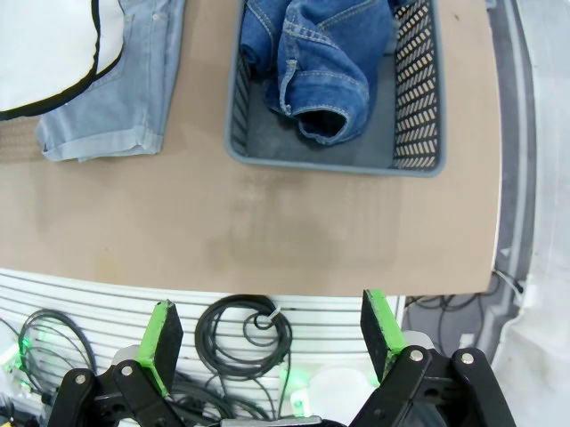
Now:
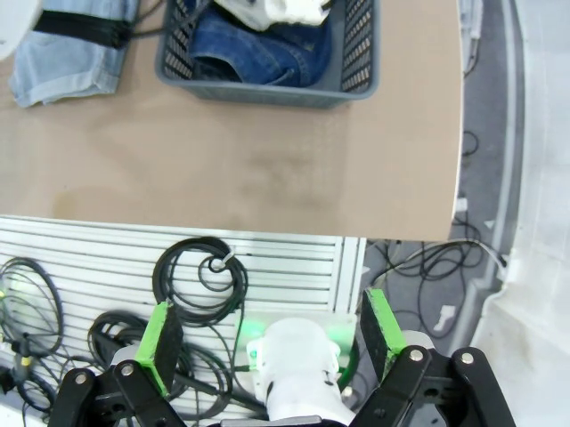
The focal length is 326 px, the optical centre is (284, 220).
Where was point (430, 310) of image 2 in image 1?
[450, 340]
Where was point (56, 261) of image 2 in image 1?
[88, 316]
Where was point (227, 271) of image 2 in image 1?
[273, 327]
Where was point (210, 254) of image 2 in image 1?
[256, 311]
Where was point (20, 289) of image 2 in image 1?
[48, 340]
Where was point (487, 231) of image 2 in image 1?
[503, 259]
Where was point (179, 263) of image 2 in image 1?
[223, 319]
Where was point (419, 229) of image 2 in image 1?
[462, 283]
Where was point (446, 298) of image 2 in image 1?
[465, 327]
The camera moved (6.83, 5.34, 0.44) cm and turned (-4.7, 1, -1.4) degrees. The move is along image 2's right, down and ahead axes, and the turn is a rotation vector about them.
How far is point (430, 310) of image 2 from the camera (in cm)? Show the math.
In image 1: (450, 340)
Lens distortion: too large to triangulate
Depth by eye ≈ 149.2 cm
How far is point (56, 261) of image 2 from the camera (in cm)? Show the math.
In image 1: (88, 316)
Lens distortion: too large to triangulate
Depth by eye ≈ 57.3 cm
